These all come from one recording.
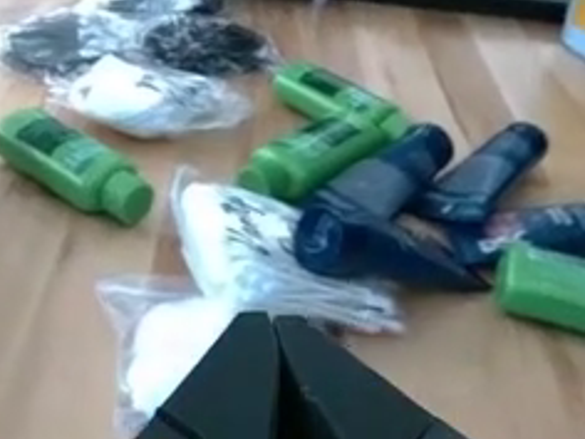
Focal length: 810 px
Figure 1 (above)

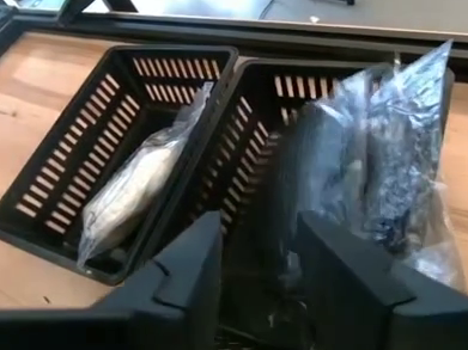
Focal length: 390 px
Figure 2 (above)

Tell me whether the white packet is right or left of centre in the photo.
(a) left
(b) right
a
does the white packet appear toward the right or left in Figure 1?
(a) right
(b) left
b
